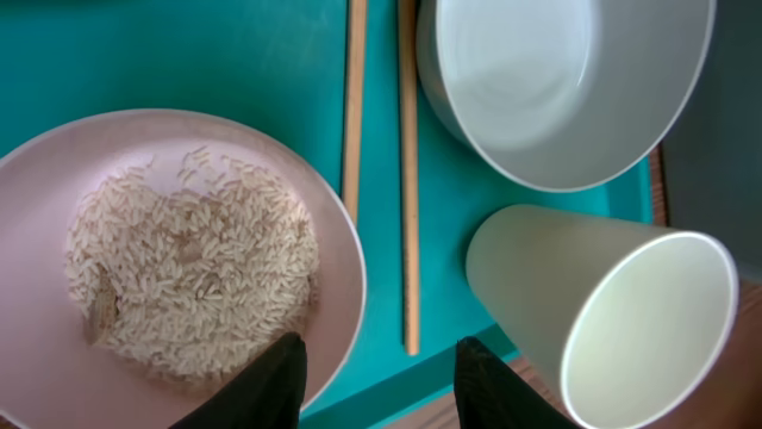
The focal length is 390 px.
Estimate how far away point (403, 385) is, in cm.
20.8
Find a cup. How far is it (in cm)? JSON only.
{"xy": [591, 284], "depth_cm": 12.1}
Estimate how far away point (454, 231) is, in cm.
19.8
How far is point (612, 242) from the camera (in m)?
0.129
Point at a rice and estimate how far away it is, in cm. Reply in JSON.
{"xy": [205, 257], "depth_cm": 15.0}
